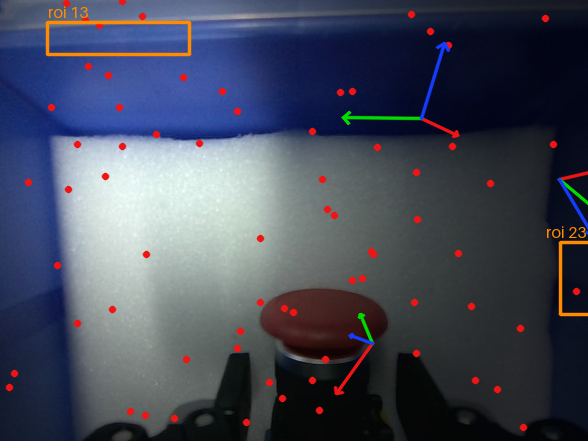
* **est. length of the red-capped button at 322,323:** 0.042 metres
